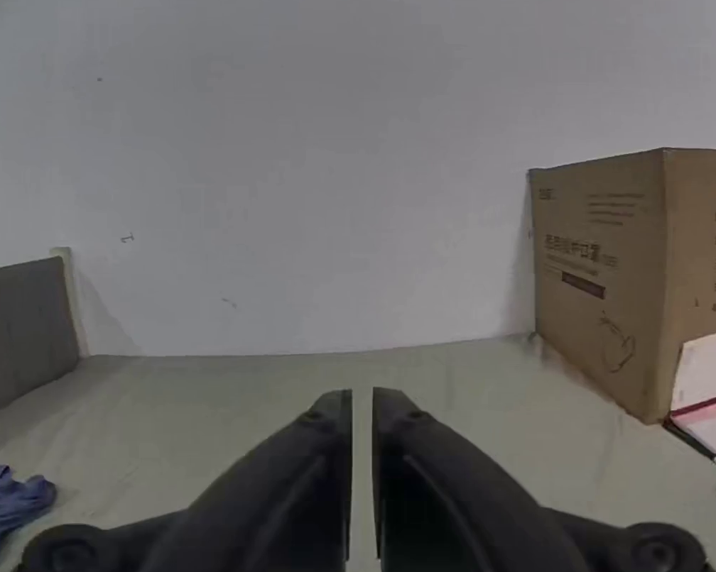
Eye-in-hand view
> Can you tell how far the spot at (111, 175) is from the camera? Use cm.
111.5
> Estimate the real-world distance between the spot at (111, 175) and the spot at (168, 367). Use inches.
25.1
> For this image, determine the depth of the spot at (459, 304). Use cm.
117.5
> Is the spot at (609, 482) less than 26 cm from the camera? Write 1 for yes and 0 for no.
0
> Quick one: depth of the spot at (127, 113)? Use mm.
1072
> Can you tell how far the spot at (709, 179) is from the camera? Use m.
0.503
